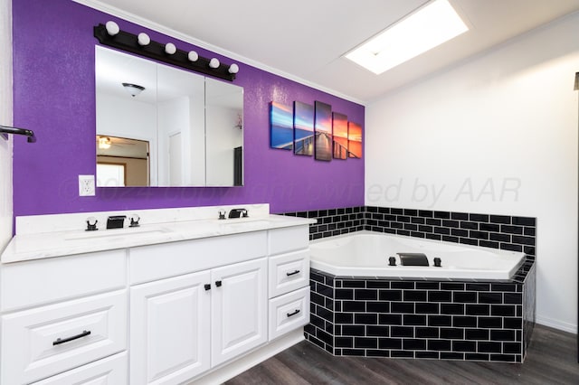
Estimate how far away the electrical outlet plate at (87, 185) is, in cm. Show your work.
Edges: (86, 174), (86, 196)
Physical size: about 12.5 cm
Apparent size = 196 - 174 = 22 px
Focal length: about 280 px
Distance = focal length * physical size / apparent size = 280 * 12.5 / 22 = 159.1 cm
